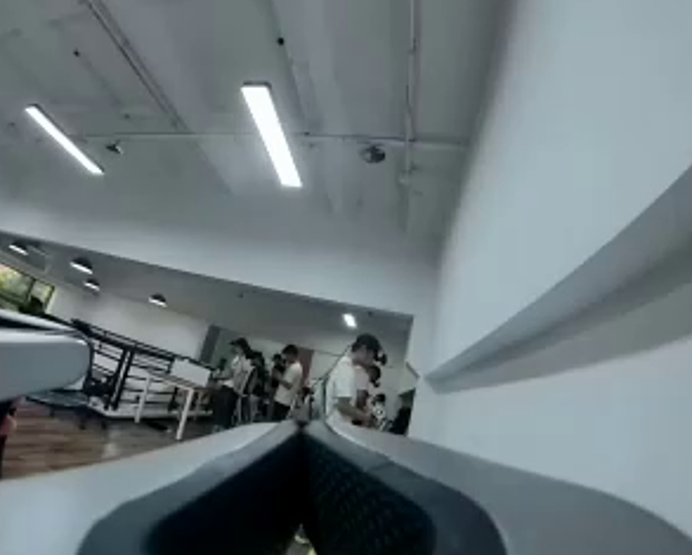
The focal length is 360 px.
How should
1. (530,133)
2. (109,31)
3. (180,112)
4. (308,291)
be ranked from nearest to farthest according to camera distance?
1. (530,133)
2. (109,31)
3. (180,112)
4. (308,291)

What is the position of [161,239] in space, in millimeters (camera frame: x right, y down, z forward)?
(-2527, -502, 4481)

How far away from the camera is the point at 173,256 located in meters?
4.386

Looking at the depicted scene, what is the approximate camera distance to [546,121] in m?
0.930

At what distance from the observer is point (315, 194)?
4123 millimetres

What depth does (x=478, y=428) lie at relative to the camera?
1782mm

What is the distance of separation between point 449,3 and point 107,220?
17.414 feet

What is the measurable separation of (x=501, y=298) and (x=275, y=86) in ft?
8.356

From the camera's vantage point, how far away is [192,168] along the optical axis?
4.244 m

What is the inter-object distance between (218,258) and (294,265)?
3.304 feet

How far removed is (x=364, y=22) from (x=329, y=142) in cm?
120.3

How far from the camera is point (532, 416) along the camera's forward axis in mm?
1139

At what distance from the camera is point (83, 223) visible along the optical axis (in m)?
4.758

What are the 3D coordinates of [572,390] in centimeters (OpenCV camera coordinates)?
(63.0, 31.7, 90.4)

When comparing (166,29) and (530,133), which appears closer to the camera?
(530,133)

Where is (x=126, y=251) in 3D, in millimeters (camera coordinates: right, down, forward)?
(-3118, -340, 4496)

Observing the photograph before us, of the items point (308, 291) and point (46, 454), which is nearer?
point (46, 454)

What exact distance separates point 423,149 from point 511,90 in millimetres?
1378

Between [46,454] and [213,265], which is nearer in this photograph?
[46,454]

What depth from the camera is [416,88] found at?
2.127 meters

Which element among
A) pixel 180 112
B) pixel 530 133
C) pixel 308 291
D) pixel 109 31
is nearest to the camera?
pixel 530 133

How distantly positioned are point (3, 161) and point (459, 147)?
27.393 feet

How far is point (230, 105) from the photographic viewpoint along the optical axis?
10.020 feet
